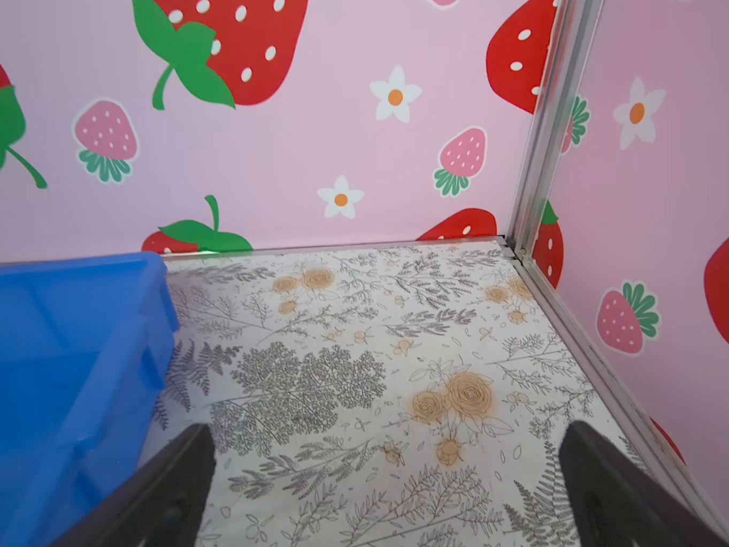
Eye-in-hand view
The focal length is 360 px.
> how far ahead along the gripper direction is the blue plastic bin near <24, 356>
~19.7 cm
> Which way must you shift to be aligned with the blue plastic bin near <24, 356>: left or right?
Left
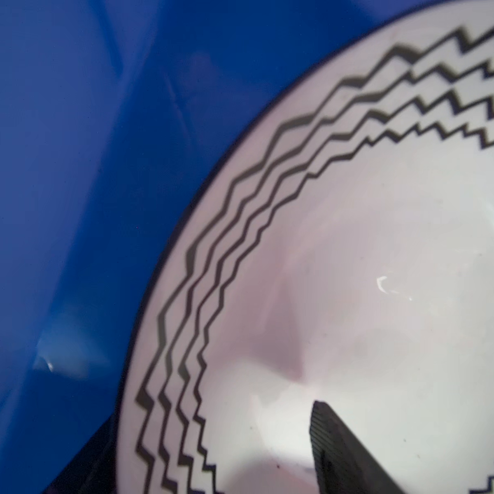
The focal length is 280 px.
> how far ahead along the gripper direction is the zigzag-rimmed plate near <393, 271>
~2.9 cm
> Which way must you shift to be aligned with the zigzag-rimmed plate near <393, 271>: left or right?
Right
